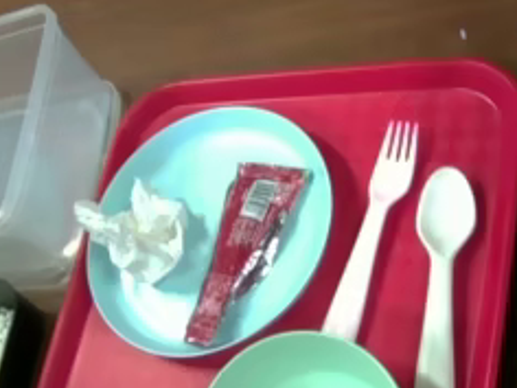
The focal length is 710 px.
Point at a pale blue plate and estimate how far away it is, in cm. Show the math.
Location: (187, 163)
Edge pixels: (113, 328), (305, 136)
Apparent span = √((305 − 113)² + (328 − 136)²) = 272 px
Actual span ≈ 18.6 cm
Distance = focal length × actual span / apparent span = 710 × 18.6 / 272 = 48.6 cm
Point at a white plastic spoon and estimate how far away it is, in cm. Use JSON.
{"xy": [450, 202], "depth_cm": 42.1}
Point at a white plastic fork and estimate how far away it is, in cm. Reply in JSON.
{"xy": [391, 178], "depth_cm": 44.7}
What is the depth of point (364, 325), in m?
0.43
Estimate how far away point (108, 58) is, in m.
0.63
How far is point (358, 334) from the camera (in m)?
0.43
